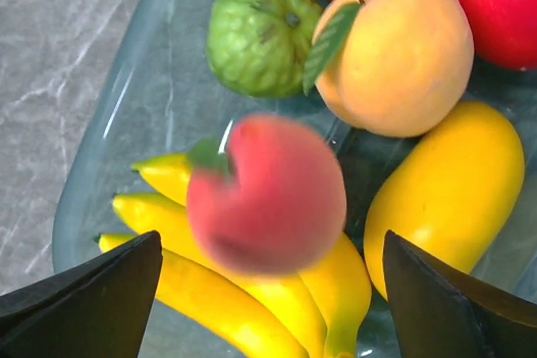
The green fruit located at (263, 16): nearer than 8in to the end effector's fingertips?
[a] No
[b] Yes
[b] Yes
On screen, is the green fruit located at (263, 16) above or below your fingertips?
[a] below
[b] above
[b] above
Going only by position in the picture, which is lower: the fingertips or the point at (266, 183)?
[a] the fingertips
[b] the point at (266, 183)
[a] the fingertips
